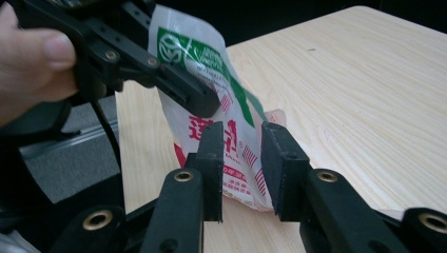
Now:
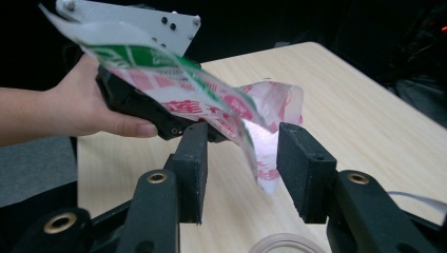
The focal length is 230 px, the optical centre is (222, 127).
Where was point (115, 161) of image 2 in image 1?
[157, 151]
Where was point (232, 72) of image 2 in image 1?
[271, 49]
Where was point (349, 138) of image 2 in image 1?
[429, 103]
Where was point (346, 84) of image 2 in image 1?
[412, 43]
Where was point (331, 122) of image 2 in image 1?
[400, 87]
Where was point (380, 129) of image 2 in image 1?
out of view
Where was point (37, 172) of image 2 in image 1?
[90, 177]
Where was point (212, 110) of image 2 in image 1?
moved
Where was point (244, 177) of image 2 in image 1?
hidden
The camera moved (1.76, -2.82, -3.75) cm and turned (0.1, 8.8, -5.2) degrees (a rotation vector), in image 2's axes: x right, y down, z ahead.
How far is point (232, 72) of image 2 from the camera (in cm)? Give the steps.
Same point in image 1: (271, 49)
Lens distortion: small
With the camera's turn undone = (271, 49) rotated by (-0.1, -8.8, 5.2) degrees = (242, 54)
Parallax in y = 54 - 72 = -18 px
Pixels from centre = 54 - 127 = -73 px
Depth = (focal length × move down - pixels from centre × move ahead) / parallax = (230 × (-2.82) - (-73) × (-3.75)) / (-18) = (-648.6 - 273.75) / (-18) = -922.35 / (-18) = 51.2 cm
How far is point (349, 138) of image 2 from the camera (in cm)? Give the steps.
Same point in image 1: (429, 103)
Lens distortion: small
With the camera's turn undone = (429, 103) rotated by (-0.1, -8.8, 5.2) degrees = (374, 121)
Parallax in x = 374 - 349 = 25 px
Pixels from centre = 374 - 222 = 152 px
Depth = (focal length × move right - pixels from centre × move ahead) / parallax = (230 × 1.76 - 152 × (-3.75)) / 25 = (404.8 - (-570)) / 25 = 974.8 / 25 = 39.0 cm
